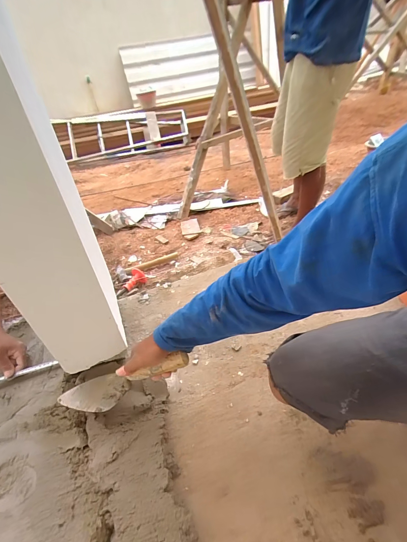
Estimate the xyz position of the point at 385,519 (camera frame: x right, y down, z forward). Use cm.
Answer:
(30.3, 41.5, 43.4)

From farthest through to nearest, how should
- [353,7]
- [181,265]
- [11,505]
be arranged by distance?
[181,265]
[353,7]
[11,505]

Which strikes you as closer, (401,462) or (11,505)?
(11,505)

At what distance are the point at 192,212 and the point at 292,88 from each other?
112.8 cm

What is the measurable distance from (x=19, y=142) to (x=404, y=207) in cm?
42.9

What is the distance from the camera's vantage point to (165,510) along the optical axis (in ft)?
1.394

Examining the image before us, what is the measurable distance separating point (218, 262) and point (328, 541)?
41.33 inches

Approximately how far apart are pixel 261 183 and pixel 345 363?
2.104 feet

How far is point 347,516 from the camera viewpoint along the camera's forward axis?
43.9 centimetres

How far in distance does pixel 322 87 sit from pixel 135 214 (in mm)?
1330

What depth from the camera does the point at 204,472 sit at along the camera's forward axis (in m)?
0.502

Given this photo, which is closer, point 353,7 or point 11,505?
point 11,505

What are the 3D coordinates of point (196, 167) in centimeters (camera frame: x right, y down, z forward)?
(-4.5, -65.1, 178.3)

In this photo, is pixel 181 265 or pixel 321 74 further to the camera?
pixel 181 265

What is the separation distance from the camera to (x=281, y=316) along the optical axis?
40.3 centimetres

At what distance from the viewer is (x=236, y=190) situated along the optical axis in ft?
7.370

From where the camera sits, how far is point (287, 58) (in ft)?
3.216

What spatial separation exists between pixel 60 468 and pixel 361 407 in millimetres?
548

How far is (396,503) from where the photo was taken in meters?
0.449

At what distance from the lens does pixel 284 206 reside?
1.746 meters

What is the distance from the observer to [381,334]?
1.375ft

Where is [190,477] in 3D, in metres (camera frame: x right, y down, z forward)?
(-0.026, 0.394, 0.496)

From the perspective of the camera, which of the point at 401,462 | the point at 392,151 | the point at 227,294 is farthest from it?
the point at 401,462
